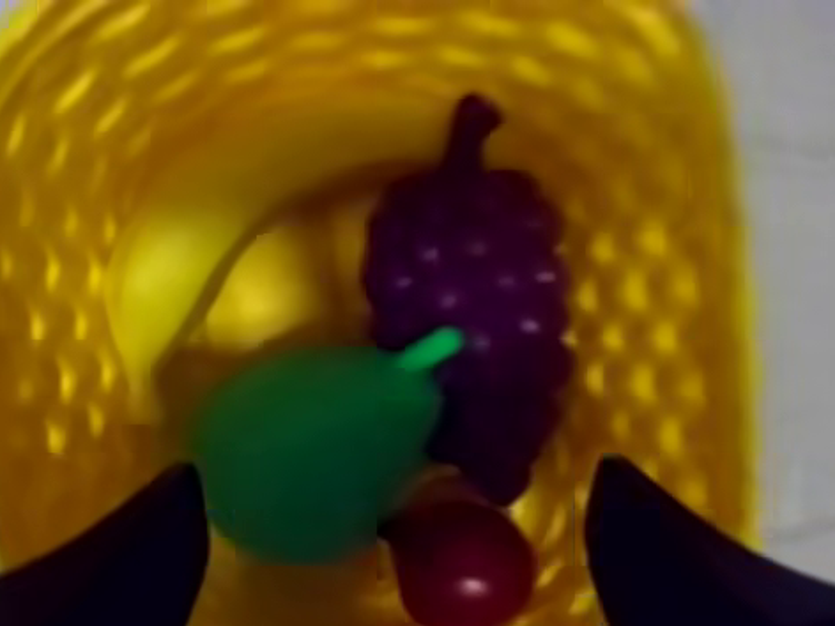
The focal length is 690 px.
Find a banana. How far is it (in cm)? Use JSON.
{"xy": [191, 266], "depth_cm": 19.0}
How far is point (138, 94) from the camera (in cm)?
16.8
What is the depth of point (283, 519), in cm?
17.5
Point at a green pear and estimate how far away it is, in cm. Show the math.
Location: (314, 450)
Endpoints: (319, 349), (348, 552)
Apparent span = √((348 - 319)² + (552 - 349)²) = 205 px
True span ≈ 5.7 cm
Depth = focal length · true span / apparent span = 690 · 5.7 / 205 = 19.2 cm
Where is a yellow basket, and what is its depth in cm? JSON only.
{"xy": [23, 266], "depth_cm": 14.3}
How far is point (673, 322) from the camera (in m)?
0.181
